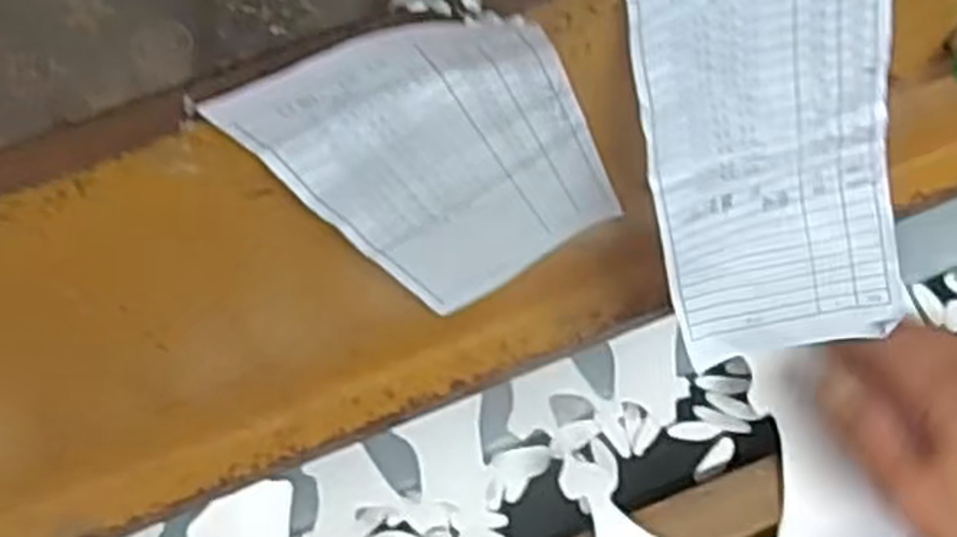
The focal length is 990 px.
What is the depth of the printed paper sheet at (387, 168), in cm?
35.4
